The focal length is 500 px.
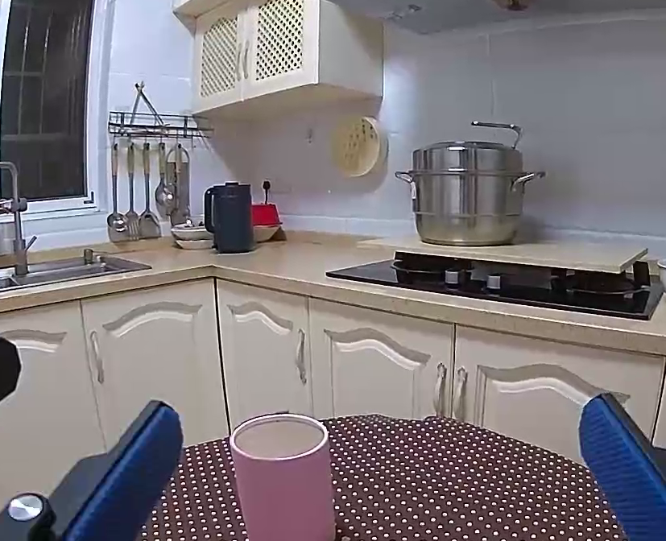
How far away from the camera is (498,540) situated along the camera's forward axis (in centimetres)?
40.0

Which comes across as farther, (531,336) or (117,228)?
(117,228)

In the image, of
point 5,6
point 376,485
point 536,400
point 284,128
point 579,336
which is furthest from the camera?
point 284,128

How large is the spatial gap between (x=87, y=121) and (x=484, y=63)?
4.975 feet

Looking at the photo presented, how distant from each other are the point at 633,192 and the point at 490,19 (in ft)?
2.272

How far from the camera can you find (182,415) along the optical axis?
4.946 ft

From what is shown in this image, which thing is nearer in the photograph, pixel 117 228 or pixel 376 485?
pixel 376 485

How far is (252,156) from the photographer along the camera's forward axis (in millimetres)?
2240

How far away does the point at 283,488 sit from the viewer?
391mm

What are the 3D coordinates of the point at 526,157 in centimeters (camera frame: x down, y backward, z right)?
(-34.1, -138.7, 57.7)

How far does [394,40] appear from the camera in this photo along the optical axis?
164.3 centimetres

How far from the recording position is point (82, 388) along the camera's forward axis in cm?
124.4

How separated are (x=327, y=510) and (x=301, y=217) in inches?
68.09

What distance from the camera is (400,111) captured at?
1.673 m

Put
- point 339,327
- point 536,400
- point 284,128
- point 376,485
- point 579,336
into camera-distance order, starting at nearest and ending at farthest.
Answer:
point 376,485
point 579,336
point 536,400
point 339,327
point 284,128

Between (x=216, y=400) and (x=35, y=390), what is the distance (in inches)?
24.97

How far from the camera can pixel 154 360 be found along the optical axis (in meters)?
1.418

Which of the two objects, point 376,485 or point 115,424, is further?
point 115,424

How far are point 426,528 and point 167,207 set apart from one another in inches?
71.32

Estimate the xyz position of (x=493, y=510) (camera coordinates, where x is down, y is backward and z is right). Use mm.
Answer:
(248, -450, 159)

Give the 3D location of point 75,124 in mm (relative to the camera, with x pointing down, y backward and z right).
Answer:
(-573, -1744, -1047)

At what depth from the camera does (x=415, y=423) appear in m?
0.655

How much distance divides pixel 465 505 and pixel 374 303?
667 mm
